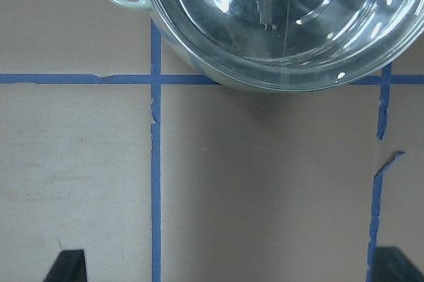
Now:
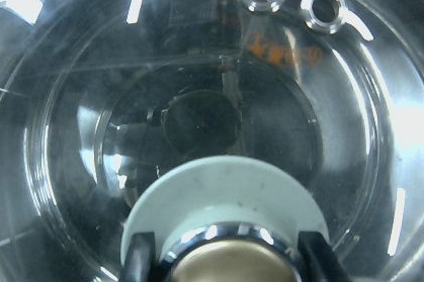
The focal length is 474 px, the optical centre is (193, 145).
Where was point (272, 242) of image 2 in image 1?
out of view
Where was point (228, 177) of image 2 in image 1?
out of view
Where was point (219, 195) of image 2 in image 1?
out of view
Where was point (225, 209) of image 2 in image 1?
out of view
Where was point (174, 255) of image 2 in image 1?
out of view
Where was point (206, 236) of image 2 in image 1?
out of view
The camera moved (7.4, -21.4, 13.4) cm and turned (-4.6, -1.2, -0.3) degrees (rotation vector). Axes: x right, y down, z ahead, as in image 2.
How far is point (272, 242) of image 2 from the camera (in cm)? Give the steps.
In image 1: out of view, so can't triangulate
Estimated depth ≈ 13.4 cm
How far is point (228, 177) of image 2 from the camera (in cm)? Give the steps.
In image 1: out of view, so can't triangulate
Estimated depth ≈ 15.2 cm
